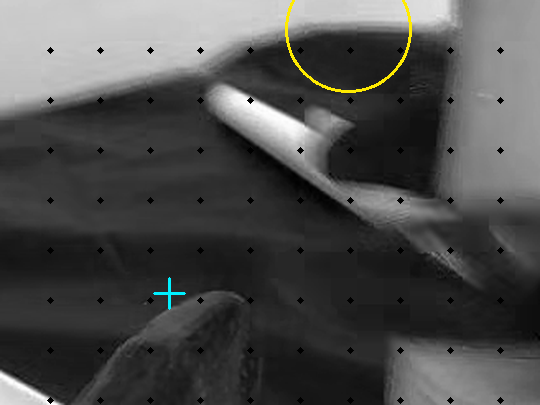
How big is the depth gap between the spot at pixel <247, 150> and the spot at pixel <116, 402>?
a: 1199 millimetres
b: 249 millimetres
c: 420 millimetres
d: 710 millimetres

c: 420 millimetres

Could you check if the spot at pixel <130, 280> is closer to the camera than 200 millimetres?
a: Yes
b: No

b: No

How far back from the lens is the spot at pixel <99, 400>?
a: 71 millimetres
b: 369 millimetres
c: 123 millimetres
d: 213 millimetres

a: 71 millimetres

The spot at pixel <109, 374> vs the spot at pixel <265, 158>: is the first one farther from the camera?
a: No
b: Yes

a: No

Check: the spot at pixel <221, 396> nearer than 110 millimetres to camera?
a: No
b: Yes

b: Yes

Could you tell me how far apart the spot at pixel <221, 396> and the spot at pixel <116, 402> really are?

17 millimetres

